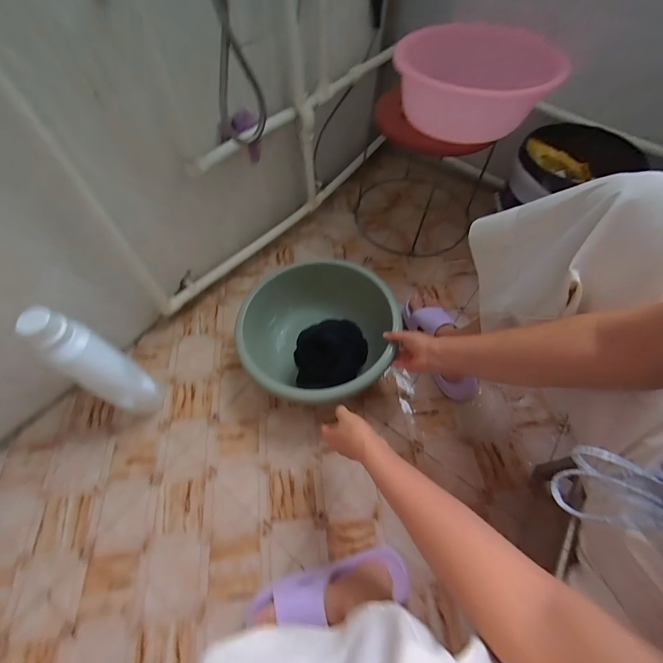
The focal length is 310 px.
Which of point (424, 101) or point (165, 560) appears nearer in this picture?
point (165, 560)

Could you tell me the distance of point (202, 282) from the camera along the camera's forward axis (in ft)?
2.540

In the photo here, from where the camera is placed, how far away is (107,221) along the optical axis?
1.735 feet

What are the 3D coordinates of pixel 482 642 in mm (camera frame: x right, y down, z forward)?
(118, 244, 248)

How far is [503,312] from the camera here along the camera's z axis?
1.666ft

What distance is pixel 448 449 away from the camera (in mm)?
647

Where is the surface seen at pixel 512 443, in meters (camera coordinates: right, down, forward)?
(0.374, 0.232, 0.653)

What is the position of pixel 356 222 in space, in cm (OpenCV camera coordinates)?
(7.8, -35.0, 98.7)

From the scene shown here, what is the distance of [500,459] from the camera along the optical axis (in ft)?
2.084

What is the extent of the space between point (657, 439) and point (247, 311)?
0.693 meters

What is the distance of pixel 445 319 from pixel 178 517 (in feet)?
2.264

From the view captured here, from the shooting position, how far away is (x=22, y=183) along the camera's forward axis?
1.463 ft

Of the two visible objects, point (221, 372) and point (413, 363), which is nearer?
point (413, 363)

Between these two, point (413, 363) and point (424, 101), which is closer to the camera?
point (413, 363)

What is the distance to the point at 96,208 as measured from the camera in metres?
0.506

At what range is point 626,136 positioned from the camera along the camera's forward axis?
2.460 ft

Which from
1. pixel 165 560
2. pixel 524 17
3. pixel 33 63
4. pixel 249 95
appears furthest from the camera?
pixel 524 17

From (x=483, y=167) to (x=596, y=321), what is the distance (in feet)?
2.730

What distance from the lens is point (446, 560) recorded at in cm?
29.3

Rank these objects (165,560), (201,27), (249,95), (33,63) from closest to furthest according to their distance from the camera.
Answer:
(33,63), (201,27), (165,560), (249,95)

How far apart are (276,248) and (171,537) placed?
28.94 inches

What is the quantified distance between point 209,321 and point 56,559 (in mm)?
523

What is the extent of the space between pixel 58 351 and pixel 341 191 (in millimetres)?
869
